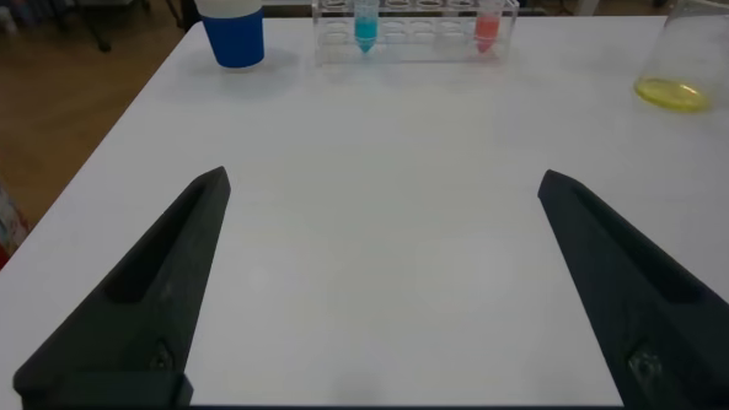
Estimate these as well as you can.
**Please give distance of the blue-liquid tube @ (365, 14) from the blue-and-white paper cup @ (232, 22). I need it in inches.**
6.0

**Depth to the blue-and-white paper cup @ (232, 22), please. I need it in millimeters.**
426

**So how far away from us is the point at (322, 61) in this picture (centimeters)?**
49.1

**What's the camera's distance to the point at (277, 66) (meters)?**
0.482

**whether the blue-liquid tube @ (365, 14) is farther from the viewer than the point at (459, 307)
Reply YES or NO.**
YES

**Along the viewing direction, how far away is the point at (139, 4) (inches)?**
109.2

